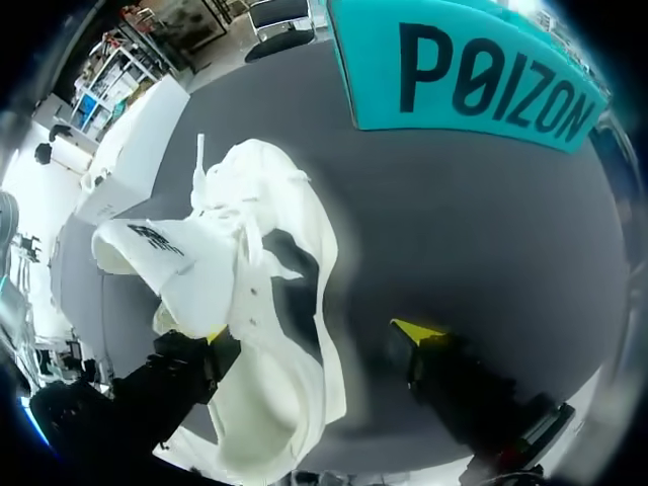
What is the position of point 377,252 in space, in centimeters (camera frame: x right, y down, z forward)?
(5.3, 0.6, 18.5)

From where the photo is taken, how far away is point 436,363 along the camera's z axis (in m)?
0.06

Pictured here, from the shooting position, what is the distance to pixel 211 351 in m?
0.07

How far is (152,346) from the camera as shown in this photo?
233 millimetres

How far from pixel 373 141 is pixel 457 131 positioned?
110 millimetres

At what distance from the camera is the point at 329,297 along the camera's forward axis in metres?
0.19

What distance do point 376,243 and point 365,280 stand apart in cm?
3.5

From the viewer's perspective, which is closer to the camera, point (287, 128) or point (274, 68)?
point (287, 128)

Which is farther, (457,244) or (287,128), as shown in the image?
(287,128)

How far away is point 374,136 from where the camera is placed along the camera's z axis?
0.693 ft

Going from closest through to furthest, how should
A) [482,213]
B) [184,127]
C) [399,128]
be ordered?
1. [482,213]
2. [399,128]
3. [184,127]

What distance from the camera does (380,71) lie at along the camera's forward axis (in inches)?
5.33

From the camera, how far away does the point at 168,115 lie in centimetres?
31.5

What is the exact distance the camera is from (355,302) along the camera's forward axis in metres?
0.18

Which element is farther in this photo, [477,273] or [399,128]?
[399,128]

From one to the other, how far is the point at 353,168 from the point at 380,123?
6.5 centimetres

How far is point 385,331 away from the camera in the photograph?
168 millimetres

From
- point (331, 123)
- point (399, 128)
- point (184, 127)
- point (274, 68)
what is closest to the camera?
point (399, 128)

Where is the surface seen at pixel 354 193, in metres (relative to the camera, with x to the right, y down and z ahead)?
(0.037, -0.050, 0.202)

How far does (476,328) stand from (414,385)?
12.6 centimetres

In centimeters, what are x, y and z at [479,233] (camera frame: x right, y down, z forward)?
(15.6, -1.2, 16.2)

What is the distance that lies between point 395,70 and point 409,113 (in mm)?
59

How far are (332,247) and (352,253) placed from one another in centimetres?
1.9
